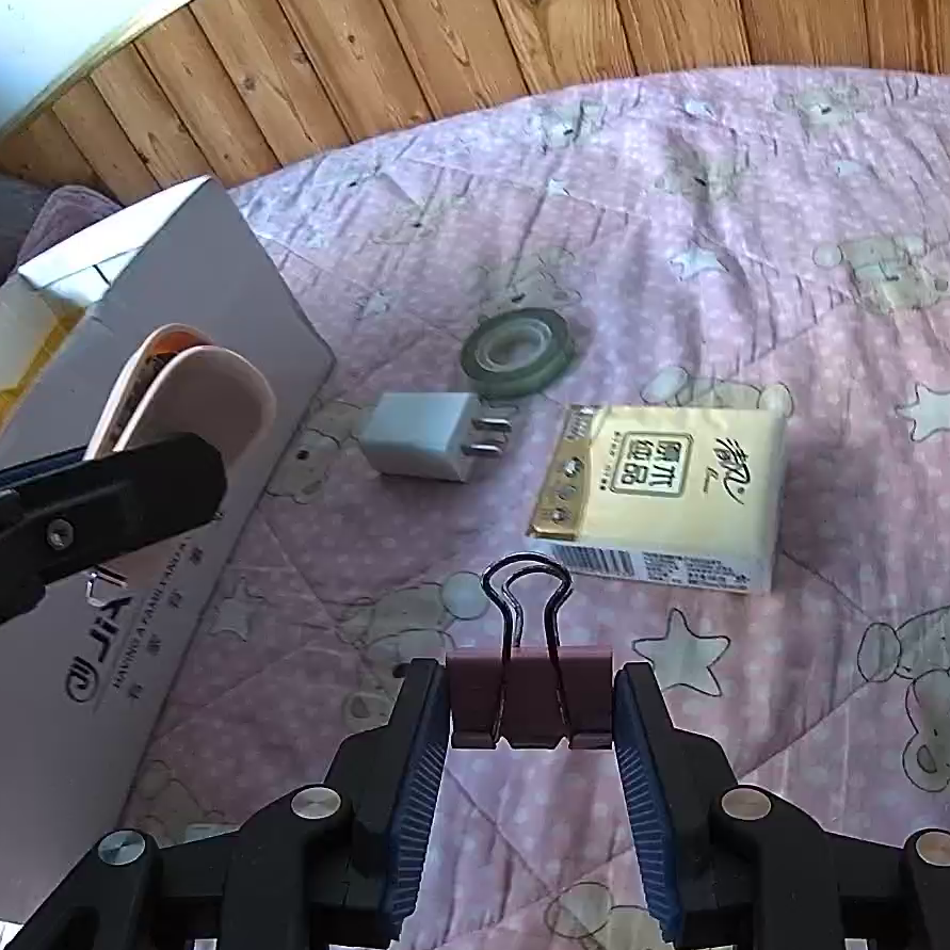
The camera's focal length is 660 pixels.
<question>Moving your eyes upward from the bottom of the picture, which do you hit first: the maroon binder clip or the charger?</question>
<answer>the maroon binder clip</answer>
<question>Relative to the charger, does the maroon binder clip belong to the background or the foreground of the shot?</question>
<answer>the foreground</answer>
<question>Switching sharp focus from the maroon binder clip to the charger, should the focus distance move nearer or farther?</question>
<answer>farther</answer>
